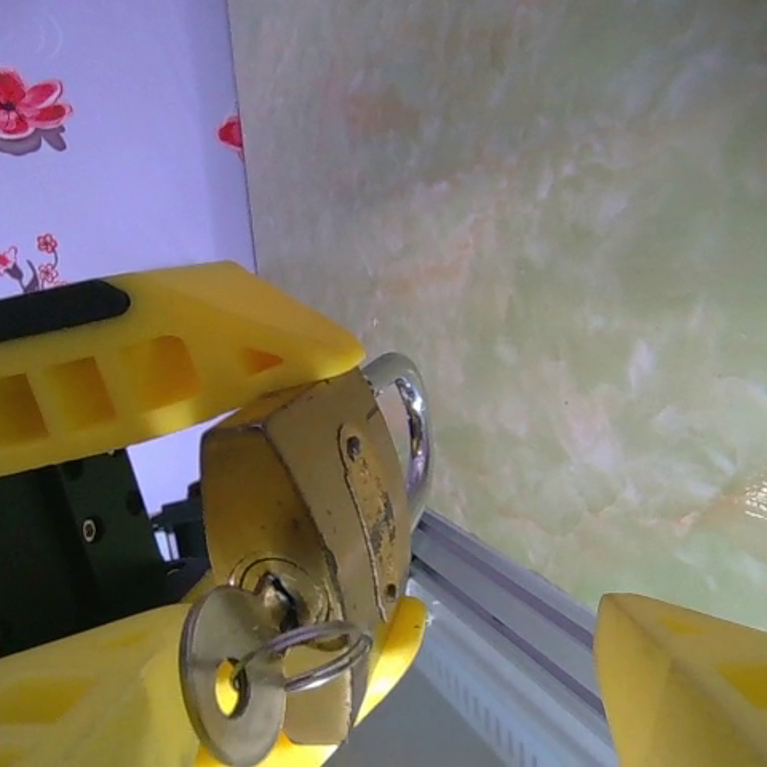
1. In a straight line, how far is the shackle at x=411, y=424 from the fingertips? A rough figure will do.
Approximately 53 millimetres.
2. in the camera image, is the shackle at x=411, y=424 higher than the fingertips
Yes.
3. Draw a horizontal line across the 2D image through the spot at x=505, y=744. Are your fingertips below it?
No.
